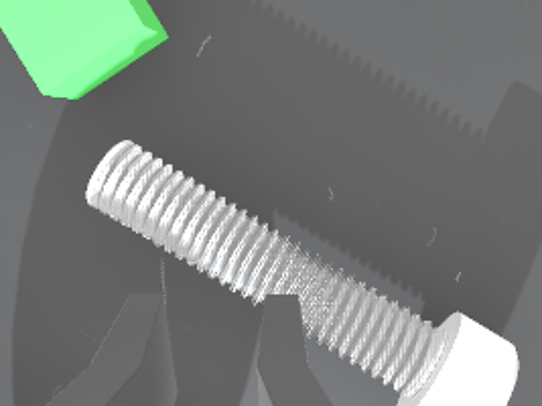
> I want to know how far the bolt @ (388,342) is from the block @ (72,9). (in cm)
11.2
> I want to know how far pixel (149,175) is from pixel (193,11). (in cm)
4.8
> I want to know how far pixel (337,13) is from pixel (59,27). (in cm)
7.0
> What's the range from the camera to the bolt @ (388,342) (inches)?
6.5
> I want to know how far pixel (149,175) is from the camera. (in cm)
17.4
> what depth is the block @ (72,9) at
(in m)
0.174
